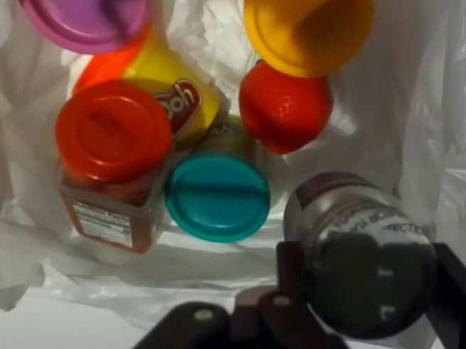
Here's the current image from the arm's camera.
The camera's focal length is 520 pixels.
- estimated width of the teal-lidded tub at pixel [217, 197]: 1.8 in
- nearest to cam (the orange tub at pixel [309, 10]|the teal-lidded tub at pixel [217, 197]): The orange tub
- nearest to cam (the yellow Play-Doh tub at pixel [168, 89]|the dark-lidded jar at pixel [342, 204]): The dark-lidded jar
